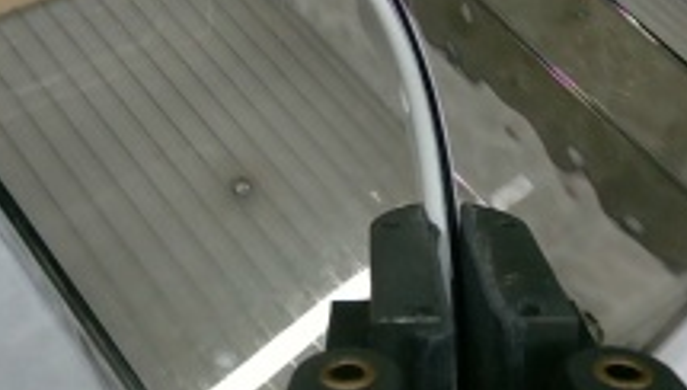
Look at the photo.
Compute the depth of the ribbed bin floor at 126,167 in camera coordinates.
10.0 inches
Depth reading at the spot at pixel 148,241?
9.5 inches
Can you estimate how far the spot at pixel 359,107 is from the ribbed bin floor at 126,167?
3.7 inches
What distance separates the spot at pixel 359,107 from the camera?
11.3 inches
